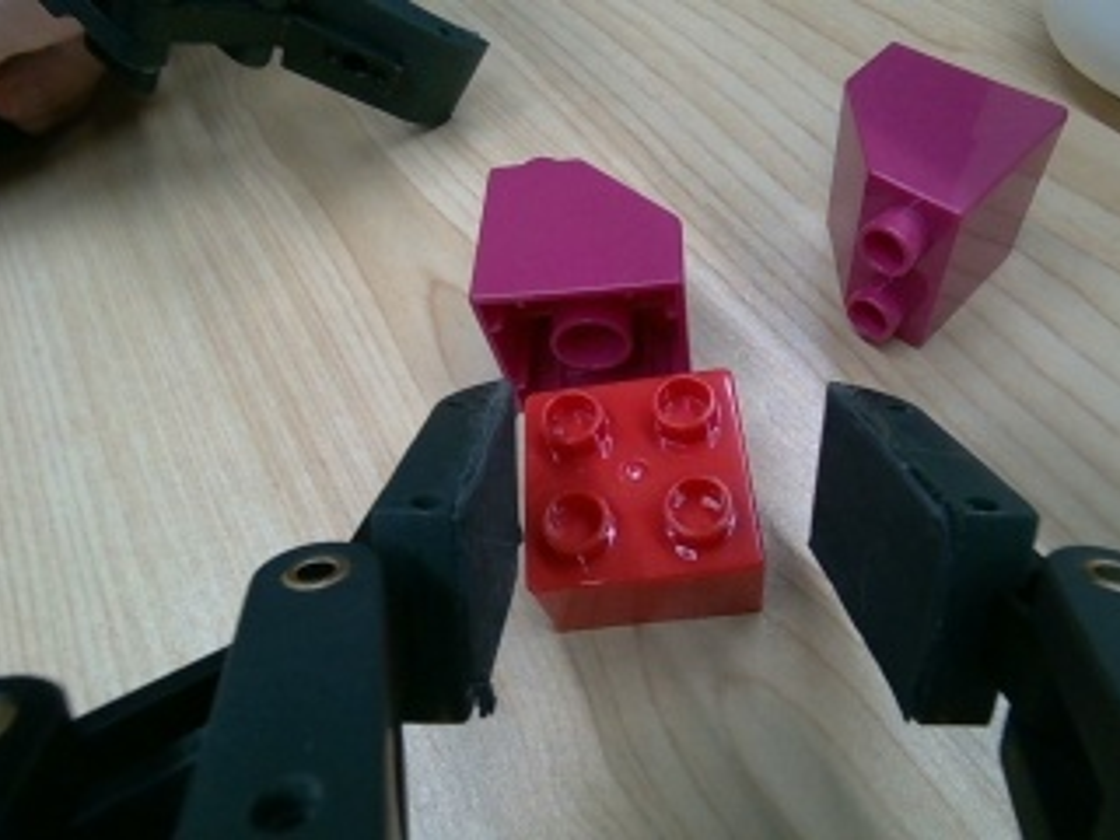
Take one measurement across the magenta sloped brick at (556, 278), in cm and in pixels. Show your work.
Physical size ≈ 3.1 cm
Edge pixels: (472, 286), (685, 267)
Apparent size = √((685 − 472)² + (286 − 267)²) = 214 px
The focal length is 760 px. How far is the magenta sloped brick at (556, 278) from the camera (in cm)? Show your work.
Depth = focal length × physical size ÷ apparent size = 760 × 3.1 ÷ 214 = 11.0 cm
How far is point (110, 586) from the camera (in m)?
0.13
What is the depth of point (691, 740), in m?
0.10
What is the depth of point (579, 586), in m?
0.10
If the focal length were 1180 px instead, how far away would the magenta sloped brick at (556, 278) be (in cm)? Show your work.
Depth = focal length × physical size ÷ apparent size = 1180 × 3.1 ÷ 214 = 17.1 cm
